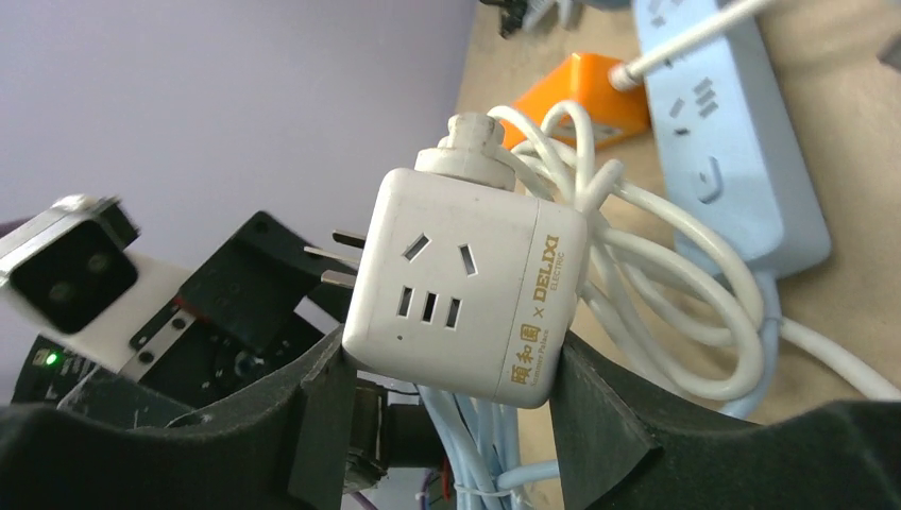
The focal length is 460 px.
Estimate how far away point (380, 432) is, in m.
0.431
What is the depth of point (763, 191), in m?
0.159
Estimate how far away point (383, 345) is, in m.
0.121
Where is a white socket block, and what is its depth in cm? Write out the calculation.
Position in the image: (464, 300)
Edge pixels: (361, 263), (573, 314)
Apparent size = sqrt((573 - 361)**2 + (314 - 263)**2) = 218 px
Real size ~ 5.8 cm
Depth = focal length * real size / apparent size = 460 * 5.8 / 218 = 12.2 cm
